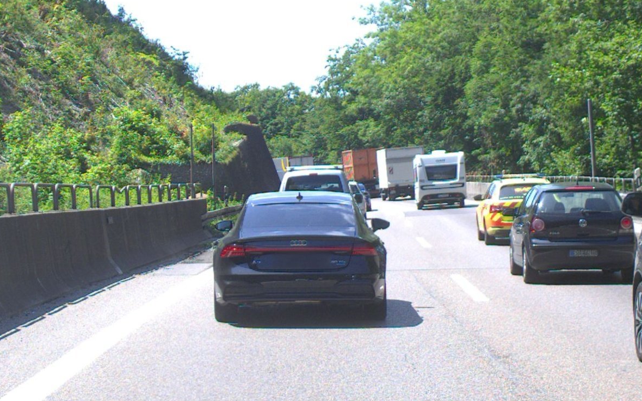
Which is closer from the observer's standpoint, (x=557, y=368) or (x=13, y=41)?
(x=557, y=368)

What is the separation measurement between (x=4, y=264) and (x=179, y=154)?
4846cm

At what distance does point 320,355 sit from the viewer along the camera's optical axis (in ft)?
55.2

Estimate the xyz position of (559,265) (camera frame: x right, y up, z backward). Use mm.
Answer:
(3332, -911, -26212)

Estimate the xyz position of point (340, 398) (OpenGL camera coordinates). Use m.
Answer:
(0.14, -1.41, -13.39)

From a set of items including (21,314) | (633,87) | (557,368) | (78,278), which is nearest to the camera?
(557,368)

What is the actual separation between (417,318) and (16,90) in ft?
153

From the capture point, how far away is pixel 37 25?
7787 centimetres

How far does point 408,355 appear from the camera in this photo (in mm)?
16772

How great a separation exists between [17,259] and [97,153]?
40.5 meters

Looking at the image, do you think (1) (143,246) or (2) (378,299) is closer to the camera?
(2) (378,299)

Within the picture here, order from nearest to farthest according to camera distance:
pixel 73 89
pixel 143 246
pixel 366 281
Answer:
pixel 366 281
pixel 143 246
pixel 73 89

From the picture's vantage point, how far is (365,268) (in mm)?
19199

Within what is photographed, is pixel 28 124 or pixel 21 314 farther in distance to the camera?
pixel 28 124

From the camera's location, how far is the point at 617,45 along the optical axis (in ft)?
214

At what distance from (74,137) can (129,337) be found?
1718 inches

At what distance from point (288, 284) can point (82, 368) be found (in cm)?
388

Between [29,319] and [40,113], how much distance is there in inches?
1785

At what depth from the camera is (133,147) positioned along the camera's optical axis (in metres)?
61.9

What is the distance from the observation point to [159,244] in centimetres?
3651

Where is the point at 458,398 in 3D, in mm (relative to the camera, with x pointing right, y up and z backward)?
(986, -1403, -13381)

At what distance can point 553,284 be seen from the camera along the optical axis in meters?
26.4

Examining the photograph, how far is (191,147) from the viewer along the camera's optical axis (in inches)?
2648
